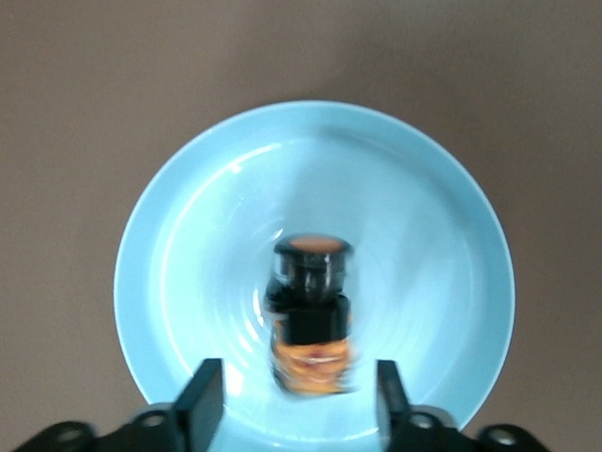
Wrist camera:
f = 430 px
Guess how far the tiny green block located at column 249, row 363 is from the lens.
No tiny green block in view, so I can't say.
